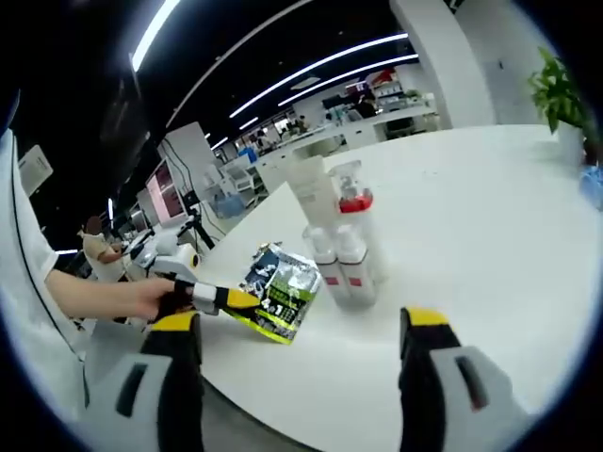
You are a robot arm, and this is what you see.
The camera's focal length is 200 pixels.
- What's the camera's distance to the tall white tube at pixel x=311, y=193? Tell me briefly.
- 9 inches.
- Can you tell me which is farther away, the point at x=393, y=270 or the red collar at pixel x=355, y=203? Tell me briefly.
- the point at x=393, y=270
- Tell me if the point at x=321, y=384 is nearer to the camera than 10 inches.
- Yes.
- Kindly provide the distance between the red collar at pixel x=355, y=203 and the tall white tube at pixel x=311, y=193. Tell me briefly.
- Roughly 2 inches in a straight line.
- Which is nearer in depth, the point at x=312, y=319 or the point at x=268, y=88? Tell me briefly.
- Pretty sure it's the point at x=312, y=319.
- Depth reading at the point at x=258, y=221? Tell me briefly.
- Roughly 27 inches from the viewpoint.
- Find the depth of the point at x=441, y=215. Tell me briefly.
- Maybe 12 inches.
- Where along the depth axis is the point at x=300, y=105, counting from the camera? Tell me briefly.
- The point at x=300, y=105 sits about 197 inches away.
